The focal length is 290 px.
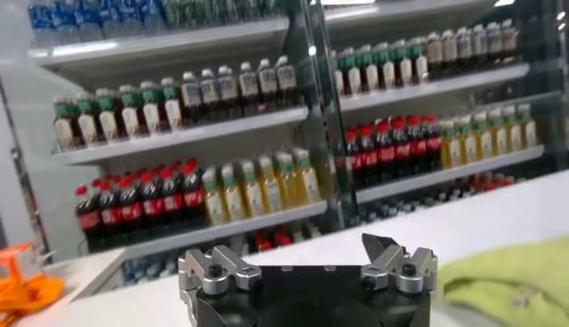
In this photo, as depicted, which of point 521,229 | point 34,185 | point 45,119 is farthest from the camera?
point 45,119

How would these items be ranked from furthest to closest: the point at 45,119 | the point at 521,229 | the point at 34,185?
the point at 45,119 > the point at 34,185 > the point at 521,229

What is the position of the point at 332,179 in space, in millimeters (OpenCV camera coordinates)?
(162, 50, 1029)

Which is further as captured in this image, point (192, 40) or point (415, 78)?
point (415, 78)

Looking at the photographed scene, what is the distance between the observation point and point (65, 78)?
1168 mm

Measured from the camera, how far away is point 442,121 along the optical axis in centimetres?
126.2

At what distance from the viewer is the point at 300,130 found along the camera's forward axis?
1315mm

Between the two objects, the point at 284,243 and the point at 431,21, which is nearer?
the point at 284,243

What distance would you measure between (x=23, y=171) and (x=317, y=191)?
0.946 meters

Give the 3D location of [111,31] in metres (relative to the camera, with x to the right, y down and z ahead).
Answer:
(-0.616, -0.470, 1.021)

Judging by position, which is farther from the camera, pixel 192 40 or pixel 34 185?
pixel 192 40

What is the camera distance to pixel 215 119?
3.559ft

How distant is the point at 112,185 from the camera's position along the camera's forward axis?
41.99 inches

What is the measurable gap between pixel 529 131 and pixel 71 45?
1.856 metres

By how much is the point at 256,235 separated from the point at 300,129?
499 mm

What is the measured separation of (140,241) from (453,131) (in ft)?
4.253

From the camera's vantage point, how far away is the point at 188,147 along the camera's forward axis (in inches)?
52.68

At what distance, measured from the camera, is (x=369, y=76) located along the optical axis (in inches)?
45.39

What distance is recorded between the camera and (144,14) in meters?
1.032

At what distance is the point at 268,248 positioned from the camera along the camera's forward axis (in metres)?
1.097

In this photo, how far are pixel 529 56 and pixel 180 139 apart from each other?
149.0cm

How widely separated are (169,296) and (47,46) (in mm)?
1028

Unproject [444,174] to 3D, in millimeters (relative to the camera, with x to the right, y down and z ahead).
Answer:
(642, 40, 1177)
